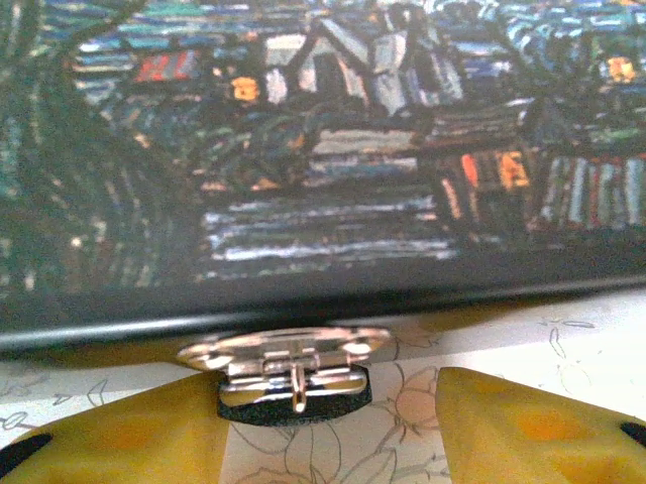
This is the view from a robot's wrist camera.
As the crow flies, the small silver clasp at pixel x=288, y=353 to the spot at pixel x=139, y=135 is 45 mm.
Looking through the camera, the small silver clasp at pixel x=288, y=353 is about 72 mm away.
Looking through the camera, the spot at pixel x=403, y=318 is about 62 mm away.
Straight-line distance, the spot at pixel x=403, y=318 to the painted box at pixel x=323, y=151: 29 mm.
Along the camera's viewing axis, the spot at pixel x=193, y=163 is 61 mm out.
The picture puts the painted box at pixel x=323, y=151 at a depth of 63 mm.
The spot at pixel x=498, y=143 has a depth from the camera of 65 mm.
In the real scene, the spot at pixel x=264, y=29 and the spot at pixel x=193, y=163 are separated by 28 mm, point to point.
